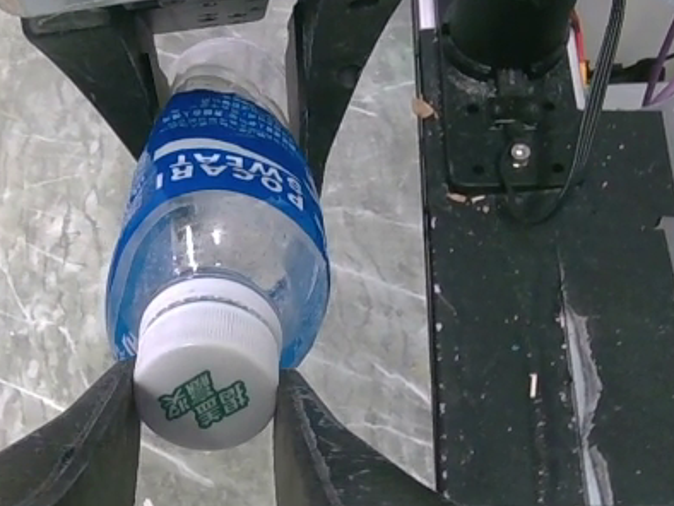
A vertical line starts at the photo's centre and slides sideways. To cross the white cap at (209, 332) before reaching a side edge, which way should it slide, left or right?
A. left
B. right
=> A
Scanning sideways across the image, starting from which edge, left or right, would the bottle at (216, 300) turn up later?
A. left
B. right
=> B
